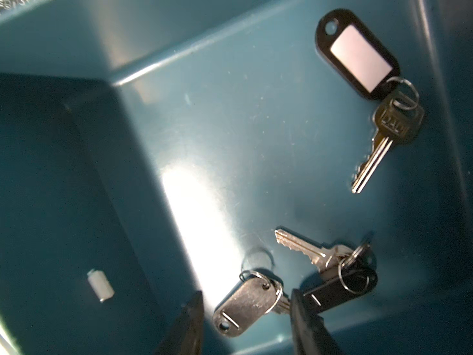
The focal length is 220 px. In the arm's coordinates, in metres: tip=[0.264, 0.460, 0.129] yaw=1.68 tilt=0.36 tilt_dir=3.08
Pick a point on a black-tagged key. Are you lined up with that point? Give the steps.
Black-tagged key: pixel (242, 307)
Going straight down, the gripper lands at: (238, 268)
Gap right in the image ≈ 0.003 m
Gap up in the image ≈ -0.024 m
Image right, in the arm's axes = (cos(yaw), sin(yaw)) = (cos(1.68), sin(1.68)) = (-0.109, 0.994)
Image up, in the arm's axes = (-sin(yaw), cos(yaw)) = (-0.994, -0.109)
Move = gap right × image right + gap up × image up = 0.003 × (-0.109, 0.994) + (-0.024) × (-0.994, -0.109) = (0.024, 0.006) m
Goal = tip + move = (0.264, 0.460) + (0.024, 0.006) = (0.288, 0.466) m
Distance to move = √(0.024² + 0.006²) = 0.025 m
Lined up (within 0.02 m)? 0.025 ≥ 0.02, so no
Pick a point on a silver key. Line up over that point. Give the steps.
Silver key: pixel (301, 246)
Going straight down, the gripper lands at: (238, 268)
Gap right in the image ≈ 0.038 m
Gap up in the image ≈ 0.014 m
Image right, in the arm's axes = (cos(yaw), sin(yaw)) = (cos(1.68), sin(1.68)) = (-0.109, 0.994)
Image up, in the arm's axes = (-sin(yaw), cos(yaw)) = (-0.994, -0.109)
Move = gap right × image right + gap up × image up = 0.038 × (-0.109, 0.994) + 0.014 × (-0.994, -0.109) = (-0.018, 0.036) m
Goal = tip + move = (0.264, 0.460) + (-0.018, 0.036) = (0.246, 0.496) m
Distance to move = √((-0.018)² + 0.036²) = 0.040 m
Lined up before the move (within 0.02 m)? 0.040 ≥ 0.02, so no
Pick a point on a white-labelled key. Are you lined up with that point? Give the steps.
White-labelled key: pixel (398, 123)
Going straight down, the gripper lands at: (238, 268)
Gap right in the image ≈ 0.081 m
Gap up in the image ≈ 0.080 m
Image right, in the arm's axes = (cos(yaw), sin(yaw)) = (cos(1.68), sin(1.68)) = (-0.109, 0.994)
Image up, in the arm's axes = (-sin(yaw), cos(yaw)) = (-0.994, -0.109)
Move = gap right × image right + gap up × image up = 0.081 × (-0.109, 0.994) + 0.080 × (-0.994, -0.109) = (-0.088, 0.072) m
Goal = tip + move = (0.264, 0.460) + (-0.088, 0.072) = (0.176, 0.532) m
Distance to move = √((-0.088)² + 0.072²) = 0.114 m
Lined up (within 0.02 m)? 0.114 ≥ 0.02, so no
